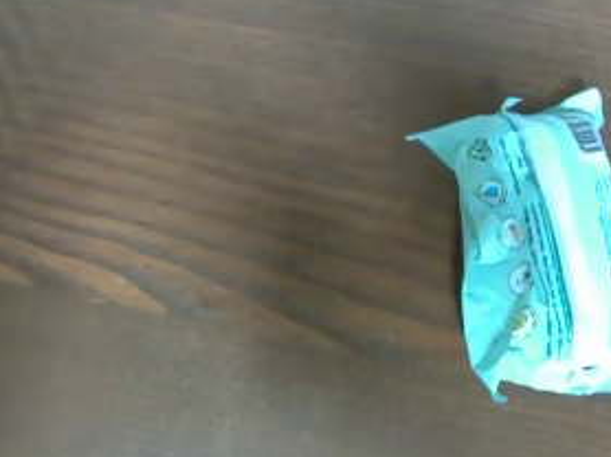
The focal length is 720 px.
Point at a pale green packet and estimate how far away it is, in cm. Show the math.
Position in the image: (563, 332)
Opposite edges: (503, 105), (580, 394)
Apparent span = √((580 − 503)² + (394 − 105)²) = 299 px
Real span ≈ 11.1 cm
Distance from the camera = focal length × real span / apparent span = 720 × 11.1 / 299 = 26.7 cm
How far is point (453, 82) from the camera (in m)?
0.318
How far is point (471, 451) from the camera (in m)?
0.273
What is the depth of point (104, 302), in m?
0.303
